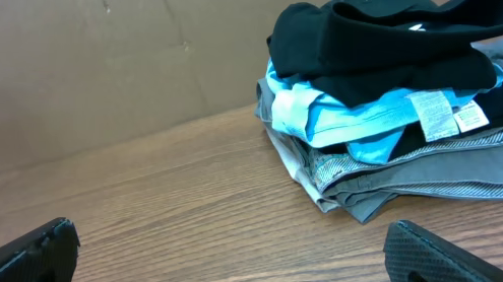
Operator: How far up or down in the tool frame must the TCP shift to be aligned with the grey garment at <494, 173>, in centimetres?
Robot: down by 9.3 centimetres
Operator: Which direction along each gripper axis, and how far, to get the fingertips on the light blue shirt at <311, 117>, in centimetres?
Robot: right by 7.4 centimetres; down by 5.8 centimetres; forward by 21.1 centimetres
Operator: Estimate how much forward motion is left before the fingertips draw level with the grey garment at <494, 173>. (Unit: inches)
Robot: about 6.6 inches
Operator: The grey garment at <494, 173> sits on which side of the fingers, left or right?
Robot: right
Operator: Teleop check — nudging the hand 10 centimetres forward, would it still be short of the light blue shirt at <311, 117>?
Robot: yes
